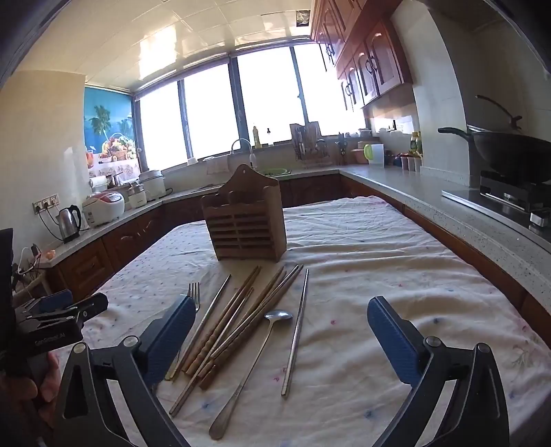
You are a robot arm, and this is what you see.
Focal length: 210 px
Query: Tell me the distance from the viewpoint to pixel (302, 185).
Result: 1.53 m
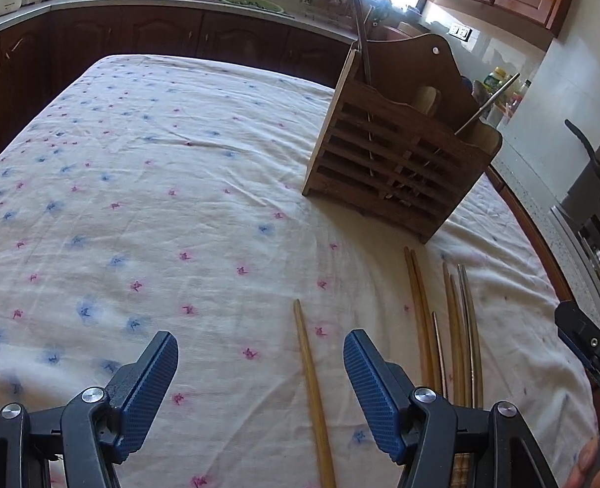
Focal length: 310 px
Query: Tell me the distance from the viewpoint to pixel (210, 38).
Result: 1.05 m
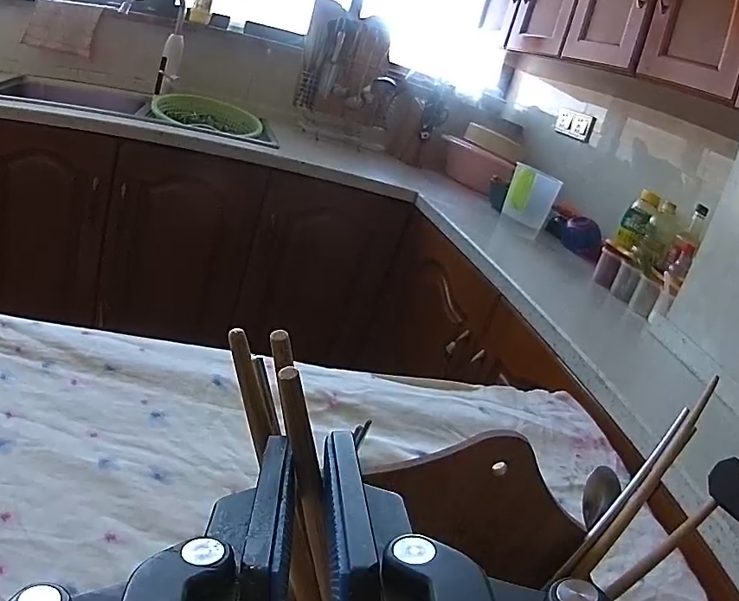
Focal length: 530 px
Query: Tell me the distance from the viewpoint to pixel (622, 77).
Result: 1.18 m
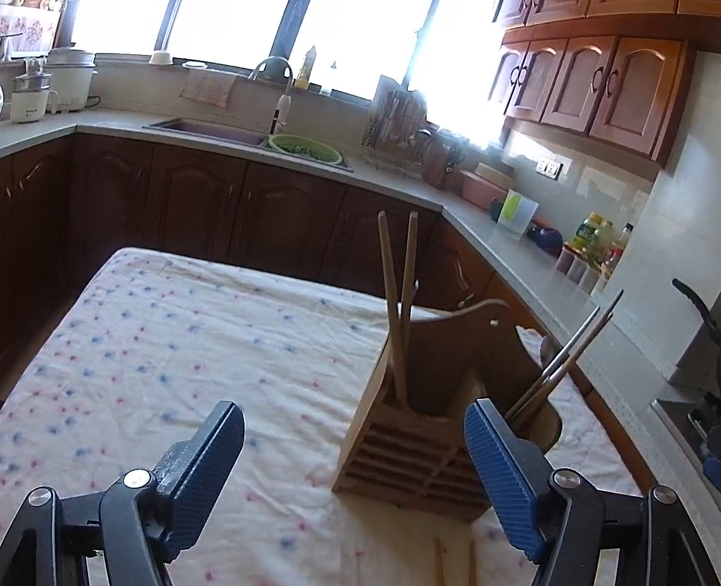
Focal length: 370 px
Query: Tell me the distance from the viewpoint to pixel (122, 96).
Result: 1.44 m
